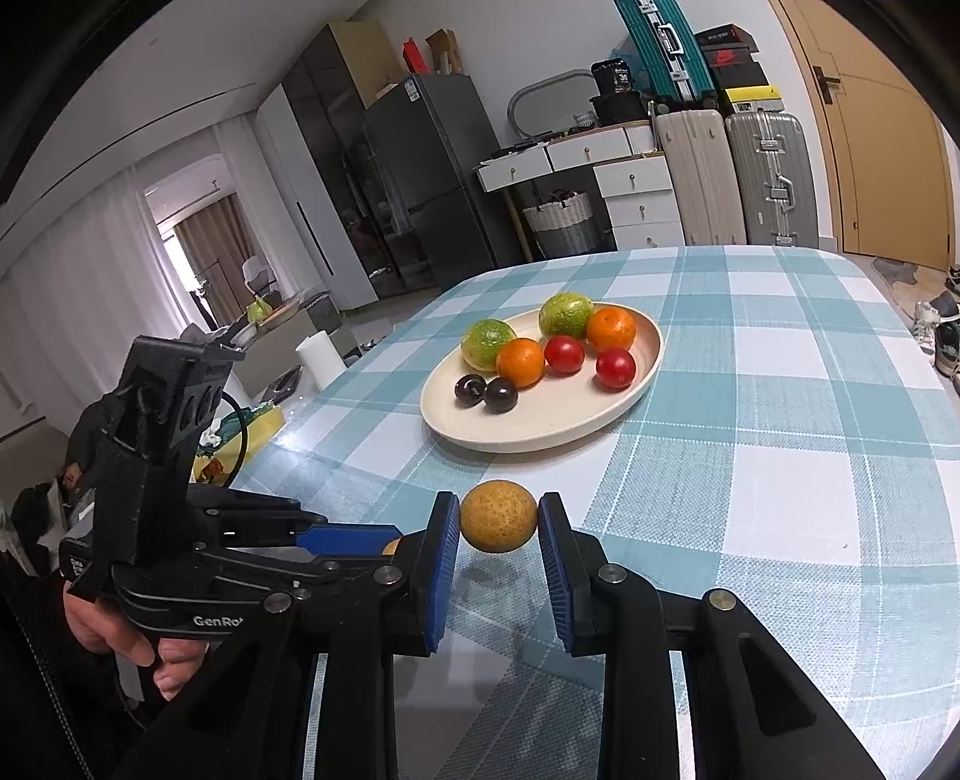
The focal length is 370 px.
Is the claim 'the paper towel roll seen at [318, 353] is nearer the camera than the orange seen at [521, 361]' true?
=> no
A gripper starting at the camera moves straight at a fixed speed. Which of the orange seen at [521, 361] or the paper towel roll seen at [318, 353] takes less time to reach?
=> the orange
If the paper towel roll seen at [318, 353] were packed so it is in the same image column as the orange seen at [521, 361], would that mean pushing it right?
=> yes
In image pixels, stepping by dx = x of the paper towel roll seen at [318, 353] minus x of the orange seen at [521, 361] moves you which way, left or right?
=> left
